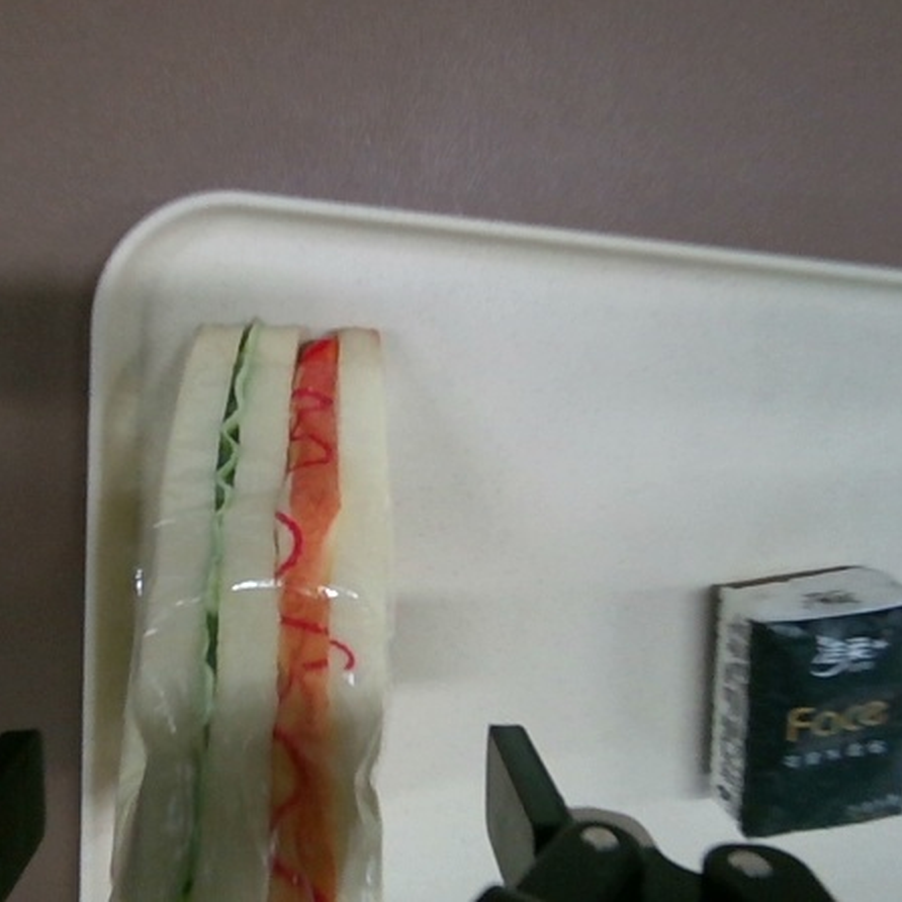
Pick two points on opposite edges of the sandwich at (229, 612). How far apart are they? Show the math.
Actual size ≈ 4.7 cm
Edge pixels: (139, 609), (389, 620)
Apparent size = √((389 - 139)² + (620 - 609)²) = 250 px
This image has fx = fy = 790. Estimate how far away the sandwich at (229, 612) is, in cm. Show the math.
Distance = focal length · actual size / apparent size = 790 · 4.7 / 250 = 14.9 cm
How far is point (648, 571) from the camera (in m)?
0.24
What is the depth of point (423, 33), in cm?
19.9
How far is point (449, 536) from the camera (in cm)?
22.7
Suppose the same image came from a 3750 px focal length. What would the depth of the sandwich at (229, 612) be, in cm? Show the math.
Distance = focal length · actual size / apparent size = 3750 · 4.7 / 250 = 70.5 cm
